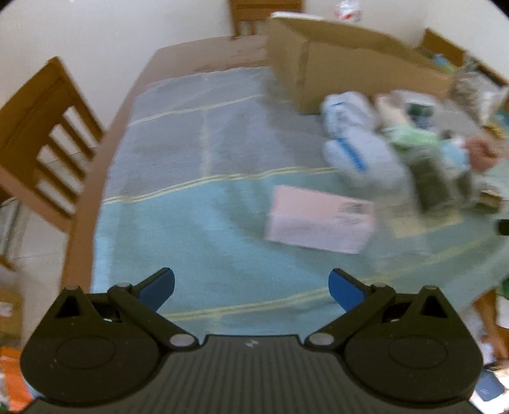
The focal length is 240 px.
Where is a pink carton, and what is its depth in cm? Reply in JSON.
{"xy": [318, 220], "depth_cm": 16.5}
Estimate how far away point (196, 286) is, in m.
0.180
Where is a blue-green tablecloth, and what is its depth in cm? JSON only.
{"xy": [197, 204], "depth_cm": 22.1}
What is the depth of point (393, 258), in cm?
18.8
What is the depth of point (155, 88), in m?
0.373
